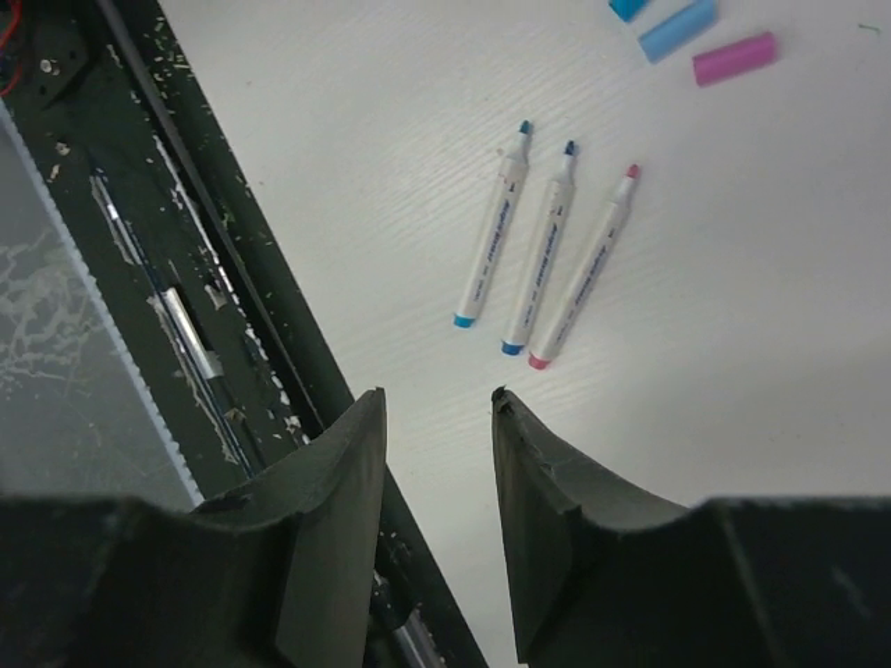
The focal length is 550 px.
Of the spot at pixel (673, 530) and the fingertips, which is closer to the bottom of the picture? the spot at pixel (673, 530)
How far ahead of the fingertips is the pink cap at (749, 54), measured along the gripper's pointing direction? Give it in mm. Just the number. 153
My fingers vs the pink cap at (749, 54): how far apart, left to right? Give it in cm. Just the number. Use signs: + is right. +13.1
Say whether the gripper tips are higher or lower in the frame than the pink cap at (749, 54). lower
